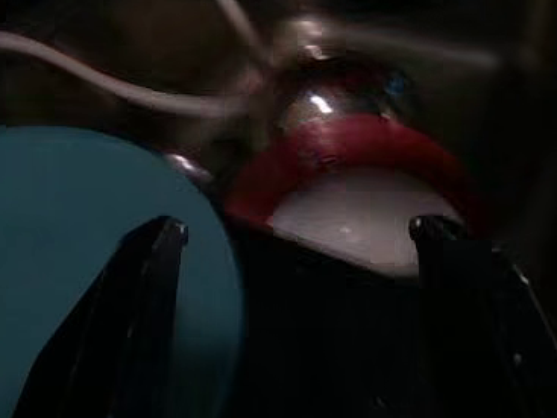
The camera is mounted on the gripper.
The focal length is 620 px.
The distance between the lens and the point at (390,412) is 19.5 cm.
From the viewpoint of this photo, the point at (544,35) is 61.1 cm away.
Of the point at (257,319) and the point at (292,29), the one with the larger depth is the point at (292,29).
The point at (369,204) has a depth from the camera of 49.6 cm.
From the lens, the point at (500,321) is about 7.8 cm away.
